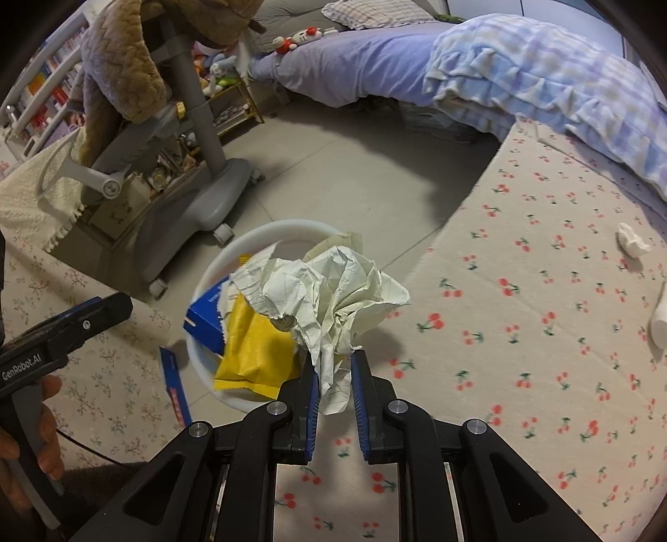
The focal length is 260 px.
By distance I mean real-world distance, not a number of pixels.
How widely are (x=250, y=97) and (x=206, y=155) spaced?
807 millimetres

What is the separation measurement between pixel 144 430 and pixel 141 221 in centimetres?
131.4

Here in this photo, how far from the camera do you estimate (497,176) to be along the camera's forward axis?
20.3 centimetres

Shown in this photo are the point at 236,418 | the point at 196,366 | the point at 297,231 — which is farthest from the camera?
the point at 236,418

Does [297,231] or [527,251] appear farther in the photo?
[297,231]

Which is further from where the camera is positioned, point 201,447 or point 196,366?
point 196,366

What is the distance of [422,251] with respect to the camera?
54.8 centimetres

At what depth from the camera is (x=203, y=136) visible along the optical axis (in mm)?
653

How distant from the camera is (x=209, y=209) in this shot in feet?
2.37

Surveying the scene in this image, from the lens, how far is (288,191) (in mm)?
791

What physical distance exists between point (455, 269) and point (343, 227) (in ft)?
1.63

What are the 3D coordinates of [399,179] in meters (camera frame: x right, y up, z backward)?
(0.183, 0.331, -0.677)

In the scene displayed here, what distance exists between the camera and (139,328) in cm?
43.6

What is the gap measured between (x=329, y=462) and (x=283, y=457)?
3.75 inches

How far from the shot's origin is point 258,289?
0.14m

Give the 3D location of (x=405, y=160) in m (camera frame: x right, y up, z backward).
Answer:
(0.220, 0.417, -0.710)

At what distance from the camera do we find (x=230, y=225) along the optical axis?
80.1 cm

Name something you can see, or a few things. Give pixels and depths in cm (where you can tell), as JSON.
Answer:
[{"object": "small white wad", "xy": [634, 244]}, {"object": "cherry-print cloth", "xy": [521, 334], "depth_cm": 13.8}]
